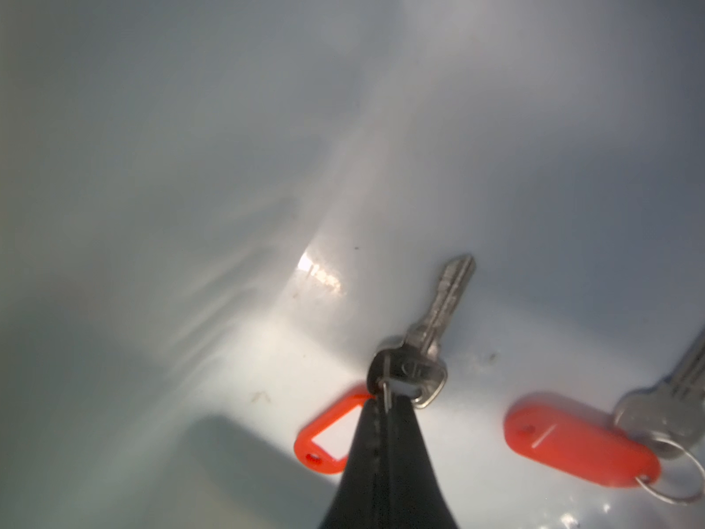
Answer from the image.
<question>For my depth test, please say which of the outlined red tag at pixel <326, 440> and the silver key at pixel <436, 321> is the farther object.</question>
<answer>The outlined red tag is the more distant one.</answer>
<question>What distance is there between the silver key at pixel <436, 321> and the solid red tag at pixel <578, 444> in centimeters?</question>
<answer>roughly 5.7 cm</answer>
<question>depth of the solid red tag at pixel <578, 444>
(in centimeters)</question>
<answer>About 8.7 cm from the camera.</answer>
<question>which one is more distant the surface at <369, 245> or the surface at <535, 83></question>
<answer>The surface at <369, 245> is the farther one.</answer>
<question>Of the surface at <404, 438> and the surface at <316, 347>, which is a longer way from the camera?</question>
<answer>That's the surface at <316, 347>.</answer>
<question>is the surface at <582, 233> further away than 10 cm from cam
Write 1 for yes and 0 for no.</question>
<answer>0</answer>
